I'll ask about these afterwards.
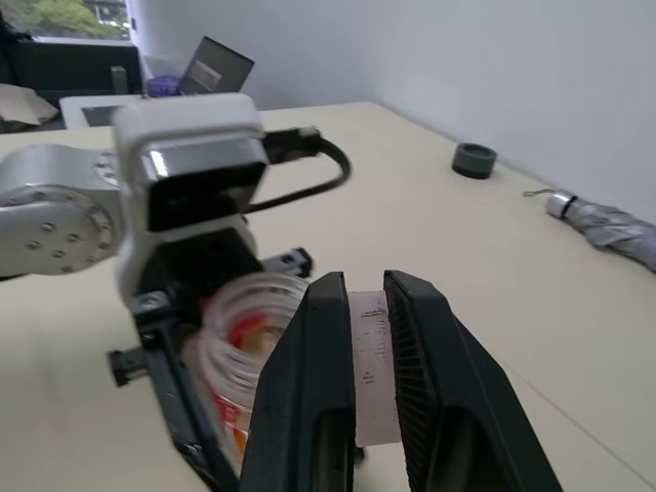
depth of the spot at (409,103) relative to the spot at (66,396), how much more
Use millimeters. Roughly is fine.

587

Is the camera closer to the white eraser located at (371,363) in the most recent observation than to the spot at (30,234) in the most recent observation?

yes

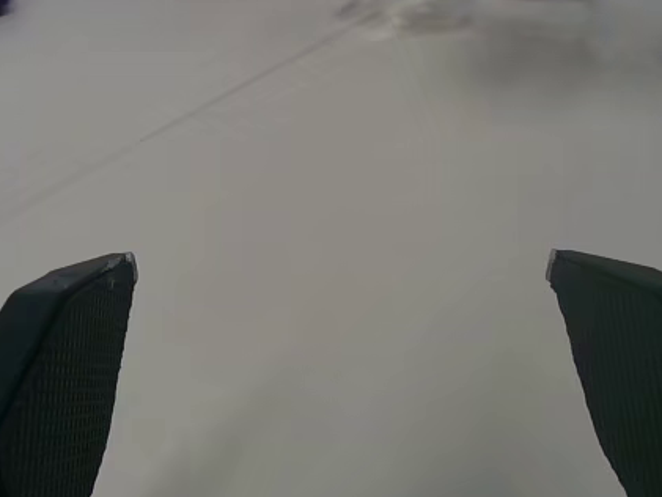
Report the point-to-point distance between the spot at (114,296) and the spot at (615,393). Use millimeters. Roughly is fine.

72

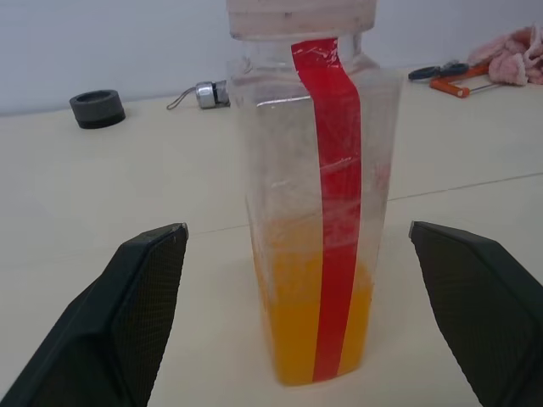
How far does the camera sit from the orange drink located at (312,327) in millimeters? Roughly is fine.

128

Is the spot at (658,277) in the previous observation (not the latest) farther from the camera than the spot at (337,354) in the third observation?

no

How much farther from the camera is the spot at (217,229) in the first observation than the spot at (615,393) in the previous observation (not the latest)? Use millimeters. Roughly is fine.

85

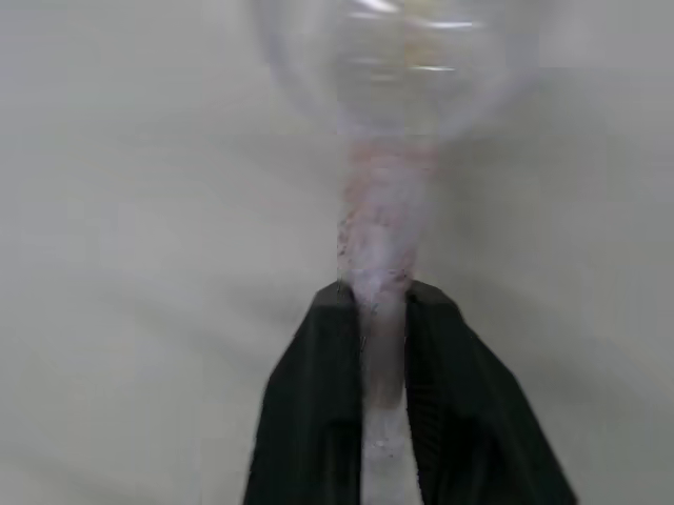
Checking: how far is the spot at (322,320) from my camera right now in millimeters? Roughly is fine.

71

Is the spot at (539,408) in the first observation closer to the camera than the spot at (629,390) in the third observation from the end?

no

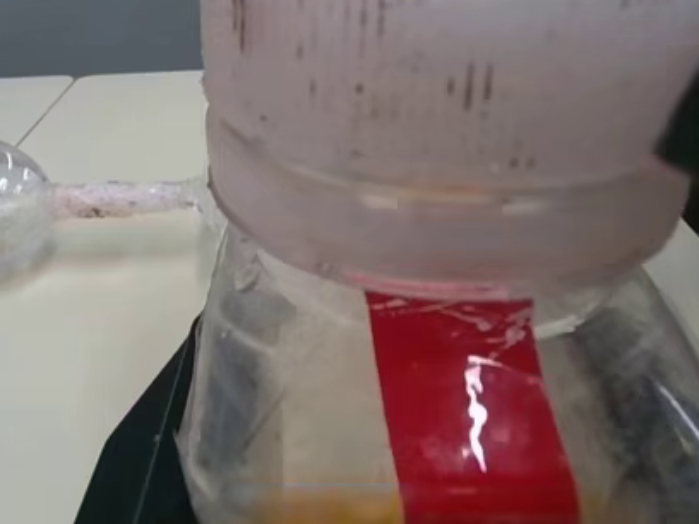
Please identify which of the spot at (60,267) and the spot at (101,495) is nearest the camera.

spot at (101,495)

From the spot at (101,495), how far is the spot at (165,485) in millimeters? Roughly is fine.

6

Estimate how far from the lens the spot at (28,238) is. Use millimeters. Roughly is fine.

315

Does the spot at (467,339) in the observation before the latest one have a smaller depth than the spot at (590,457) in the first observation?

yes

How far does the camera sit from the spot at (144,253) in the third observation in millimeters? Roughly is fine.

74

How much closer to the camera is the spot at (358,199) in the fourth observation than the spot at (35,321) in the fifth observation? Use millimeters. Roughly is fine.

208

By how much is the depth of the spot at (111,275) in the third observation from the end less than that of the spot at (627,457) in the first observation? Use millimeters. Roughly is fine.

204

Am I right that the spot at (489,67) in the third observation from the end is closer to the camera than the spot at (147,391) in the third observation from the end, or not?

no

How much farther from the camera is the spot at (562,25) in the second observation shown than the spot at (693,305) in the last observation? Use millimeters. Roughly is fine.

125

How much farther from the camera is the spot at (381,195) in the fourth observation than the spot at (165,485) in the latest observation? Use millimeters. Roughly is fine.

24

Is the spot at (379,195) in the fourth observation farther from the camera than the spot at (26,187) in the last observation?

no

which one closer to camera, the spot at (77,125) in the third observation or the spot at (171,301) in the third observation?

spot at (171,301) in the third observation

